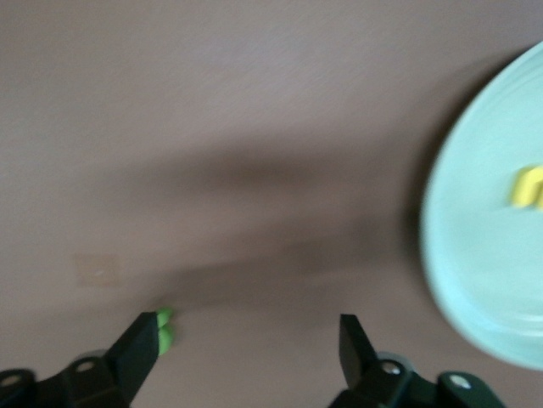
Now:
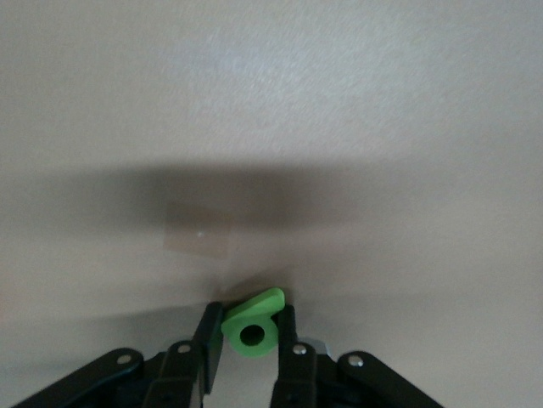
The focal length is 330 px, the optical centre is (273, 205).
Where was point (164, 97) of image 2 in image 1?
[50, 190]
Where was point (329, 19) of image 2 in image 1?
[145, 120]
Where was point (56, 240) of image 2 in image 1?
[5, 295]
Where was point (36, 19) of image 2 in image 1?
out of view
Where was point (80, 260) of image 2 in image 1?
[24, 306]
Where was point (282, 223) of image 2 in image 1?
[153, 260]
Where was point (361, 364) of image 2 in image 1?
on the gripper
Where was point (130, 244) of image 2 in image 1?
[55, 290]
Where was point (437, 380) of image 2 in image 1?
[294, 351]
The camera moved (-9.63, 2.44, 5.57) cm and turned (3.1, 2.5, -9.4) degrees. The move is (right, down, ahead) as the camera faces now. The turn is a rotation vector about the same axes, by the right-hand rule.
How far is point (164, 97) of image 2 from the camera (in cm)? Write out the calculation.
Match in image 1: (50, 190)
Lens distortion: small
Corrected for the turn = (50, 190) rotated by (-3.1, -2.5, 9.4) degrees = (34, 169)
Parallax in x = 34 − 164 = -130 px
Pixels from centre = 34 − 273 = -239 px
Depth = (focal length × move right − pixels from centre × move ahead) ÷ parallax = (330 × (-9.63) − (-239) × 5.57) ÷ (-130) = (-3177.9 − (-1331.23)) ÷ (-130) = -1846.67 ÷ (-130) = 14.2 cm
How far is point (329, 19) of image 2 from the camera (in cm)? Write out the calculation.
Match in image 1: (145, 120)
Lens distortion: small
Corrected for the turn = (145, 120) rotated by (-3.1, -2.5, 9.4) degrees = (144, 117)
Parallax in x = 144 − 329 = -185 px
Pixels from centre = 144 − 273 = -129 px
Depth = (focal length × move right − pixels from centre × move ahead) ÷ parallax = (330 × (-9.63) − (-129) × 5.57) ÷ (-185) = (-3177.9 − (-718.53)) ÷ (-185) = -2459.37 ÷ (-185) = 13.3 cm
